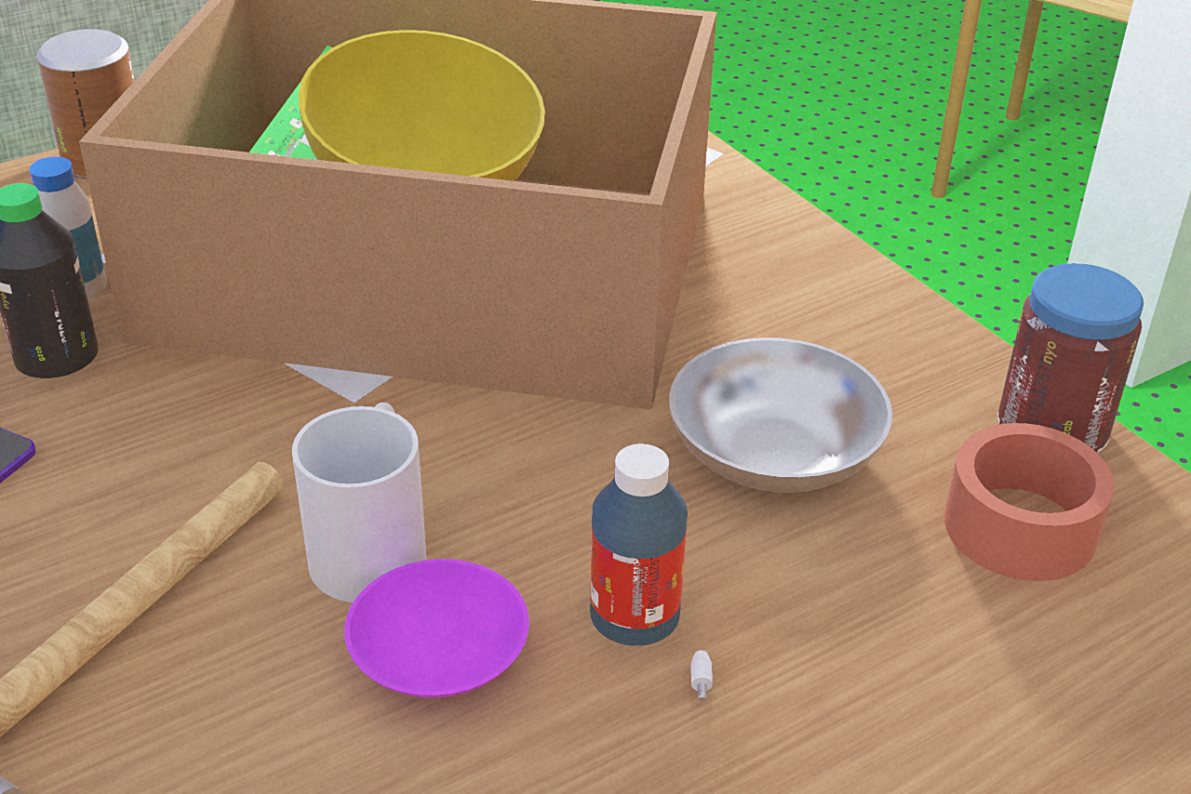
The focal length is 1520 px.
range to the bowl @ 436,628 (cm) = 91
camera-to-spot at 341,0 distance (cm) = 125
the jar @ 1073,352 z distance from camera (cm) = 99
the spot at 40,108 vs the spot at 437,554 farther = spot at 40,108
the bottle @ 42,289 distance from viewpoint (cm) = 106
the spot at 284,485 depth from viewpoint (cm) = 102
sensor-to-spot at 1075,350 distance (cm) = 98
